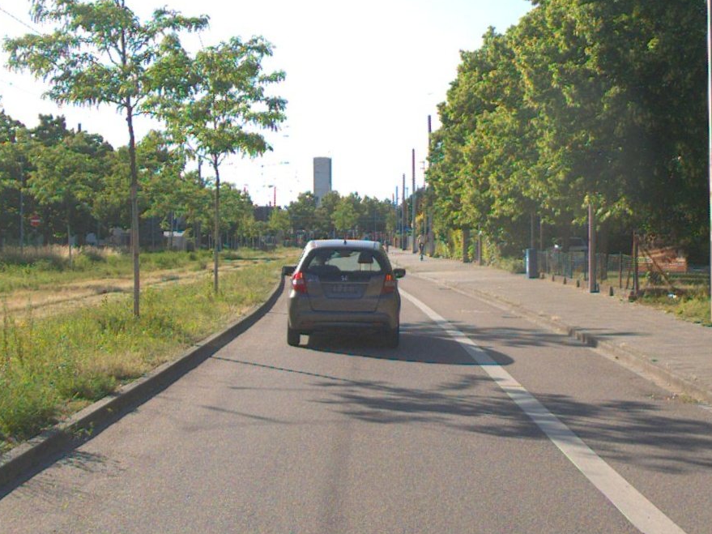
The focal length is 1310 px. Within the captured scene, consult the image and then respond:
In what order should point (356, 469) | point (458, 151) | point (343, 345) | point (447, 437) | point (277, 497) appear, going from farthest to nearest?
point (458, 151), point (343, 345), point (447, 437), point (356, 469), point (277, 497)

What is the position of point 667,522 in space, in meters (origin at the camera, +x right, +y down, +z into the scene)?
(1.80, 1.41, 7.58)

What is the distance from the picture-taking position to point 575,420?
39.3ft

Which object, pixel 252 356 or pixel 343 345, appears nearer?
pixel 252 356

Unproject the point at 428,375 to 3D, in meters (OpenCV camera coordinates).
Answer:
(0.87, 1.24, 15.63)

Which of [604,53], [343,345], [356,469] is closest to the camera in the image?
[356,469]

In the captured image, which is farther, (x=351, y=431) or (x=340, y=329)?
(x=340, y=329)

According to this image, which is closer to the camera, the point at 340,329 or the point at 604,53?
the point at 340,329

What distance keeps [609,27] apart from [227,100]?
9265 millimetres

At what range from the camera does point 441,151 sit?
71.0 meters

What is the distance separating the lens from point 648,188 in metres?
29.5

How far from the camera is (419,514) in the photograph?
25.2 ft

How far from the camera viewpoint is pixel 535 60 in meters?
31.0

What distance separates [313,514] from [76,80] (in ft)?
38.5

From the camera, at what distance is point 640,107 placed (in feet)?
92.4

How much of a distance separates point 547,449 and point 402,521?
3016mm

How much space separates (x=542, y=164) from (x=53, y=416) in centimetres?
2848

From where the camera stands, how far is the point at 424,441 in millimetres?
10543

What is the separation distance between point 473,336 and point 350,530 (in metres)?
14.6

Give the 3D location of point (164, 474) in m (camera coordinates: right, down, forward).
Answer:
(-1.29, 1.33, 8.83)

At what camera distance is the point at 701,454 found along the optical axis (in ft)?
33.2

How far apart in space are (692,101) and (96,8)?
15072 mm

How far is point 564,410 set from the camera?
41.7 ft
